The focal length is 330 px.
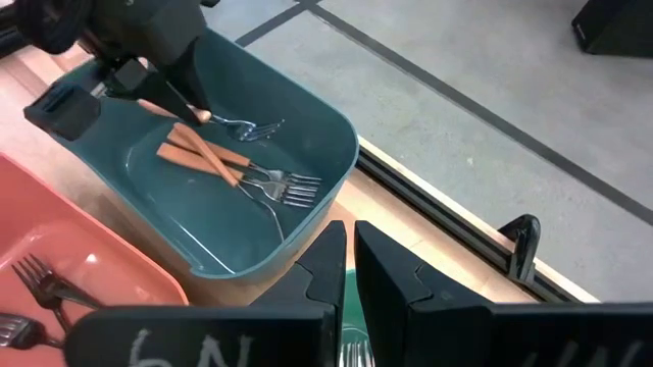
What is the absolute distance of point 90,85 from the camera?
252mm

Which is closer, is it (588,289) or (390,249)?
(390,249)

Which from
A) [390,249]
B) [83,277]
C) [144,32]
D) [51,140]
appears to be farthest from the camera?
[51,140]

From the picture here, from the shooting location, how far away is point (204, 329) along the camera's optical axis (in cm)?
3.4

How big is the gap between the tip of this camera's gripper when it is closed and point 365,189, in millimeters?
301

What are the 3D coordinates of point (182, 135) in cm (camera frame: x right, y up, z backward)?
(-17.6, 6.0, -41.4)

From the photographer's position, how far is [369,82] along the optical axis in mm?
1652

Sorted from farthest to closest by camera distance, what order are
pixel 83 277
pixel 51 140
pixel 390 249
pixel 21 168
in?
pixel 51 140
pixel 83 277
pixel 21 168
pixel 390 249

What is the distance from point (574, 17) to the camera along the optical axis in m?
1.887

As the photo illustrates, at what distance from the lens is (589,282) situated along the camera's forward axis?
1.197 metres

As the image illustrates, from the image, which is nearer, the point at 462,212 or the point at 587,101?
the point at 462,212

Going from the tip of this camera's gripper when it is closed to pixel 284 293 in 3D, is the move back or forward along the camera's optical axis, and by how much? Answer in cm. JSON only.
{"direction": "back", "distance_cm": 4.7}

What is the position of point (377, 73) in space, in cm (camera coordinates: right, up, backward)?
(27.2, 55.2, -168.3)

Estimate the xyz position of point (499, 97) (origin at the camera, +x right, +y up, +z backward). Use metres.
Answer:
(0.871, 0.423, -1.633)

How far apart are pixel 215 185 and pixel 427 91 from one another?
1.464 metres

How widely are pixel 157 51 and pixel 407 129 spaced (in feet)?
4.537

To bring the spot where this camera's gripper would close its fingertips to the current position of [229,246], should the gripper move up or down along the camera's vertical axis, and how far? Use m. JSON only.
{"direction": "down", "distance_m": 0.050}

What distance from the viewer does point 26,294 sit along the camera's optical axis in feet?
1.083

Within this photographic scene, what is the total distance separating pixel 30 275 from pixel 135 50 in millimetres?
272

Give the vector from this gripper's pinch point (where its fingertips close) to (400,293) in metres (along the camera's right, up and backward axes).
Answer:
(0.005, -0.003, 0.044)

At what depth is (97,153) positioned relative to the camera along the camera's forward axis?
356 mm

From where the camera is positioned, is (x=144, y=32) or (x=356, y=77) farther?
(x=356, y=77)

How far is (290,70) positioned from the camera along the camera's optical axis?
5.492 feet

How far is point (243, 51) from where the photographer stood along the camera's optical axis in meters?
0.346

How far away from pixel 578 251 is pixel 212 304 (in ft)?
4.683

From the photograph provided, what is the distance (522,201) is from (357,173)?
1.213m

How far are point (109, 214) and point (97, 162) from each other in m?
0.064
